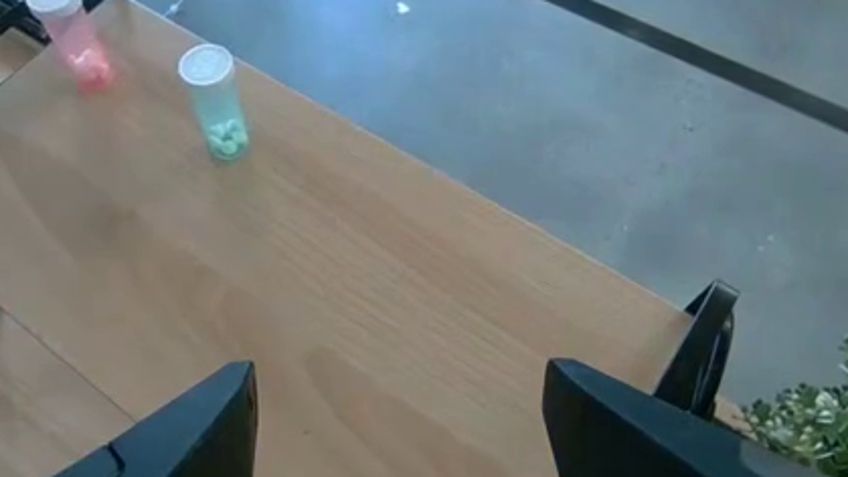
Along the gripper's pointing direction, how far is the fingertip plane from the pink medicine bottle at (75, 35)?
Roughly 11.5 in

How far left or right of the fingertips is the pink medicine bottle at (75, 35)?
Left: 6.4 in

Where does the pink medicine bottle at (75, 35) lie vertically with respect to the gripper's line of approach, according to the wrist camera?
Up: 2.1 in

